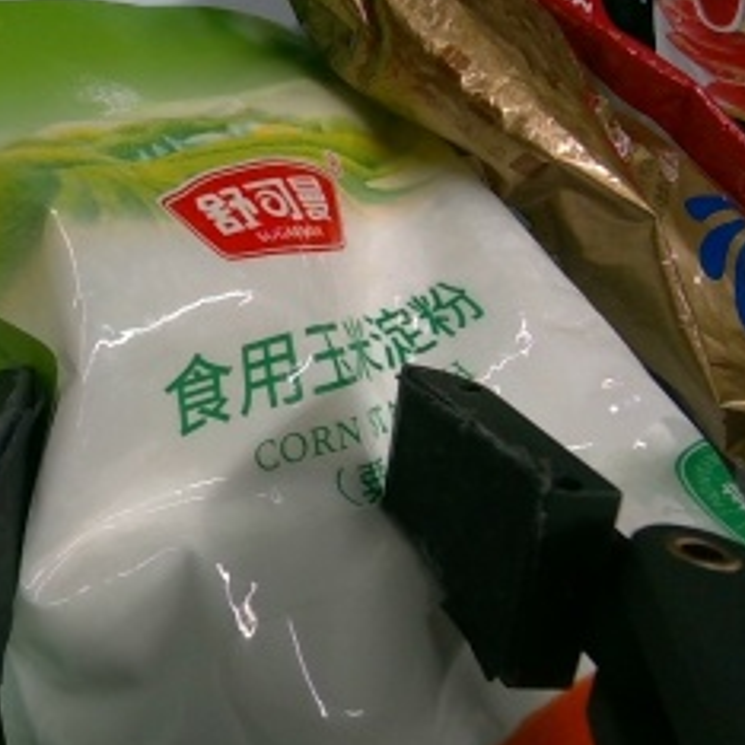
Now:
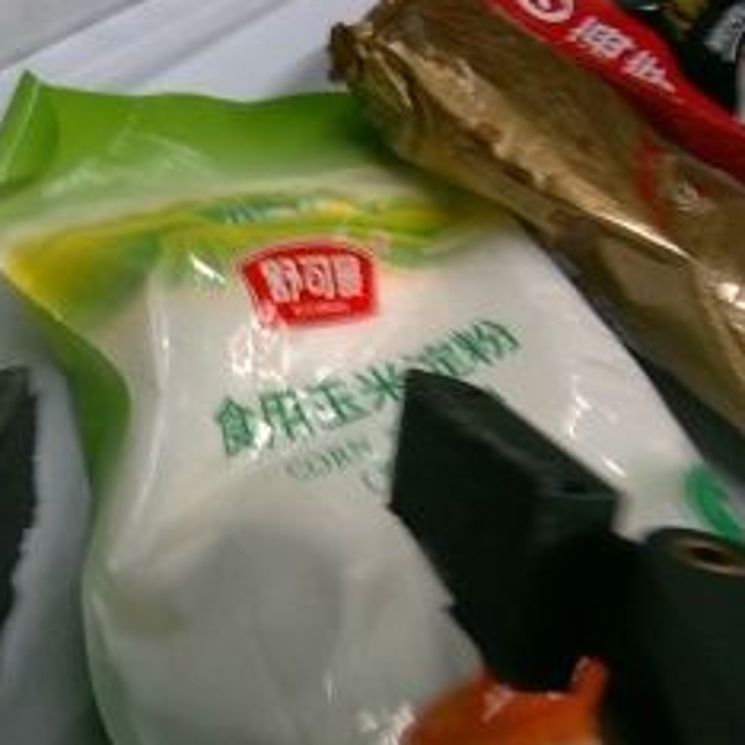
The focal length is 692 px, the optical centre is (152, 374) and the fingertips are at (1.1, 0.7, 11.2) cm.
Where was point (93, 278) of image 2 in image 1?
out of view
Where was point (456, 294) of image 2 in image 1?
[408, 245]
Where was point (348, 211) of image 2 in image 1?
[288, 131]
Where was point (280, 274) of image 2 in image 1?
[221, 205]
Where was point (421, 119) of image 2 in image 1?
[378, 38]
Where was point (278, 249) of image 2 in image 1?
[215, 177]
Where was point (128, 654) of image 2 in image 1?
[57, 715]
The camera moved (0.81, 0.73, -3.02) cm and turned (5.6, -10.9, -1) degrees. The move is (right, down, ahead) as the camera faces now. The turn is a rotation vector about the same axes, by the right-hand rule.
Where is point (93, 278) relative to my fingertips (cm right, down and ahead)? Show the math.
Same point in image 1: out of view, so can't triangulate
Estimated depth ≈ 13.2 cm
Right of the camera = (x - centre x) × depth / focal length = (93 - 152) × 13.2 / 692 = -1.1 cm
Down from the camera = (y - centre y) × depth / focal length = (278 - 374) × 13.2 / 692 = -1.8 cm
Offset = (right, down, depth) - fingertips = (-1.1, -1.8, 13.2) - (1.1, 0.7, 11.2) = (-2.2, -2.5, 2.0) cm
Between the fingers? no
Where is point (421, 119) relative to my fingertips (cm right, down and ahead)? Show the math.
Same point in image 1: (378, 38)
Lens distortion: small
With the camera's turn undone = (378, 38) rotated by (-5.6, 10.9, 1) degrees = (527, 99)
Disparity in x = 527 - 421 = 106 px
Pixels from centre = 527 - 152 = 375 px
Depth = (focal length × move right - pixels from centre × move ahead) / disparity = (692 × 0.81 - 375 × (-3.02)) / 106 = (560.52 - (-1132.5)) / 106 = 1693.02 / 106 = 16.0 cm
Right of the camera = (x - centre x) × depth / focal length = (421 - 152) × 16.0 / 692 = 6.2 cm
Down from the camera = (y - centre y) × depth / focal length = (119 - 374) × 16.0 / 692 = -5.9 cm
Offset = (right, down, depth) - fingertips = (6.2, -5.9, 16.0) - (1.1, 0.7, 11.2) = (5.1, -6.6, 4.8) cm
Between the fingers? no
